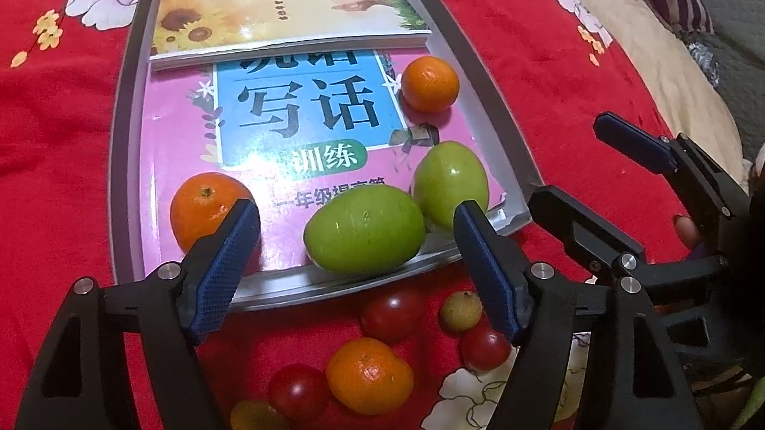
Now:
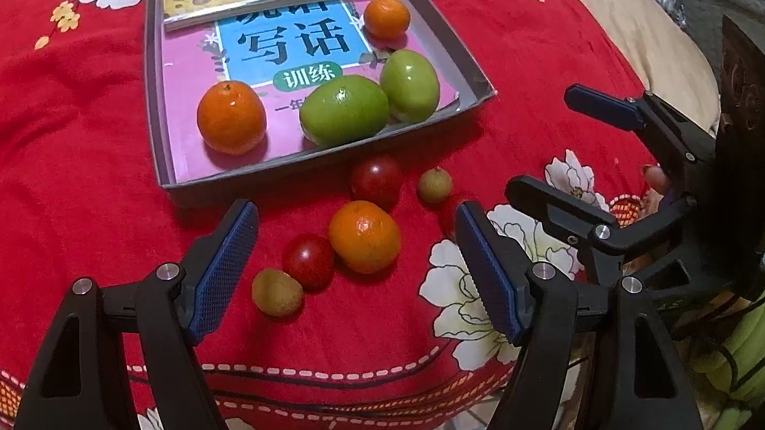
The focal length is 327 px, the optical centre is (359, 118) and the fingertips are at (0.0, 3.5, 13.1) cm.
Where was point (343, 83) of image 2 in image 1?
[367, 201]
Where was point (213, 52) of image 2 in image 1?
[206, 108]
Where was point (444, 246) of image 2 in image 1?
[458, 376]
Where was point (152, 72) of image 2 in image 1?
[124, 130]
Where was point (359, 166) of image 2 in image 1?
[374, 299]
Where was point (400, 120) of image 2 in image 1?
[432, 231]
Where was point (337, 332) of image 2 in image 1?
out of view
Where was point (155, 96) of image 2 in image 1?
[124, 164]
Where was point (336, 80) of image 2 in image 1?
[358, 185]
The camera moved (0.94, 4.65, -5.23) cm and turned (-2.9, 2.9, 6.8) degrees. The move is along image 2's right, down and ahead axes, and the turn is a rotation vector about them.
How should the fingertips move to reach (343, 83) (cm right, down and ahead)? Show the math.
Same point in image 1: (367, 201)
Lens distortion: small
With the camera's turn undone = (367, 201) rotated by (2.9, -2.9, -6.8) degrees = (359, 183)
Parallax in y = 183 − 83 = 100 px
Pixels from centre = 183 − 118 = 65 px
Depth = (focal length × move down − pixels from centre × move ahead) ÷ parallax = (327 × 4.65 − 65 × (-5.23)) ÷ 100 = (1520.55 − (-339.95)) ÷ 100 = 1860.5 ÷ 100 = 18.6 cm
Right of the camera = (x − centre x) × depth ÷ focal length = (343 − 359) × 18.6 ÷ 327 = -0.9 cm
Down from the camera = (y − centre y) × depth ÷ focal length = (83 − 118) × 18.6 ÷ 327 = -2.0 cm
From the fingertips = (right, down, depth) − fingertips = (-0.9, -2.0, 18.6) − (0.0, 3.5, 13.1) = (-0.9, -5.5, 5.5) cm
Would closing now pinch that exact spot? no
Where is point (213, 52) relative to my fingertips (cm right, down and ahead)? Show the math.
Same point in image 1: (206, 108)
Lens distortion: too large to triangulate
Estimated depth ≈ 22.6 cm
Right of the camera ≈ -11.0 cm
Down from the camera ≈ -5.0 cm
From the fingertips = (right, down, depth) − fingertips = (-11.0, -5.0, 22.6) − (0.0, 3.5, 13.1) = (-11.0, -8.5, 9.5) cm
Would closing now pinch that exact spot? no
